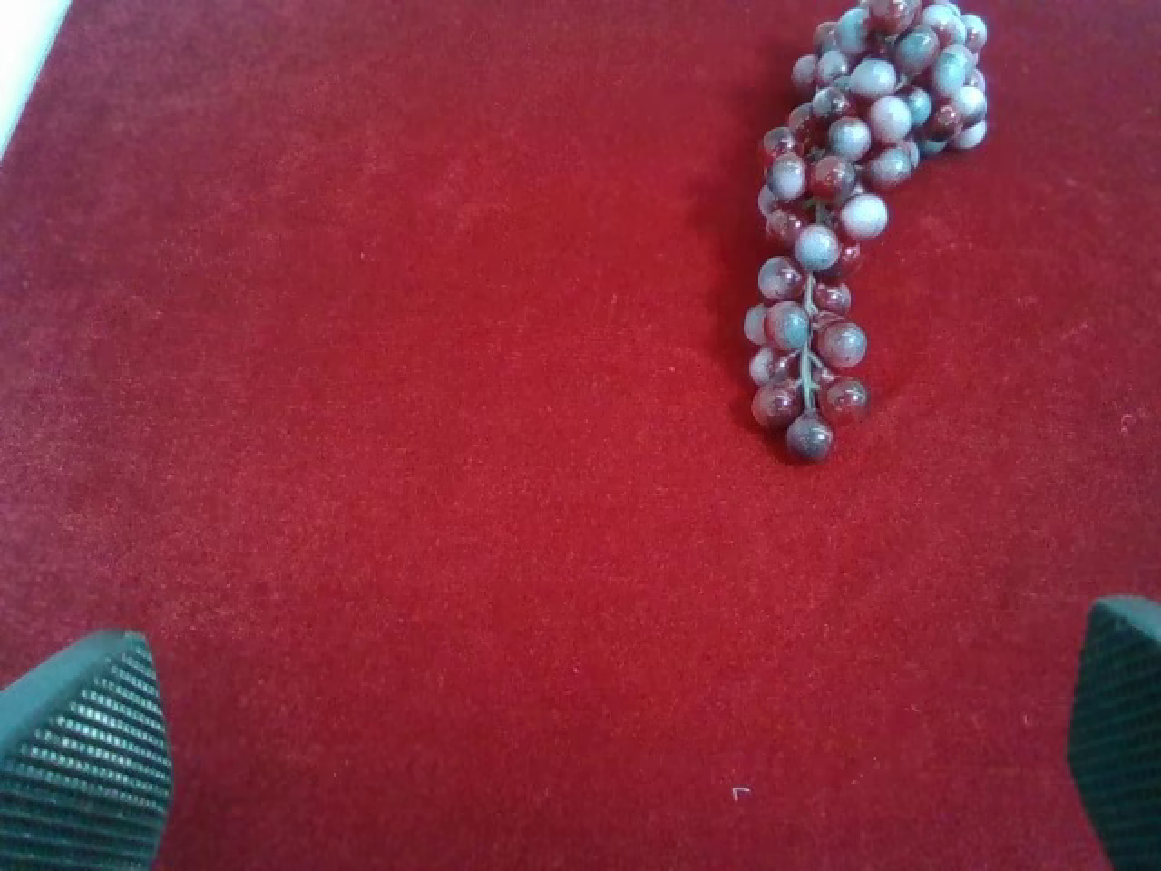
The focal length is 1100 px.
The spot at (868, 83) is 6 centimeters above the tabletop.
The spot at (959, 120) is 3 centimeters above the tabletop.
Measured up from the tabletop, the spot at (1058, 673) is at 0 centimeters.
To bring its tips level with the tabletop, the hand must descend 24 centimeters.
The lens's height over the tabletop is 36 centimeters.
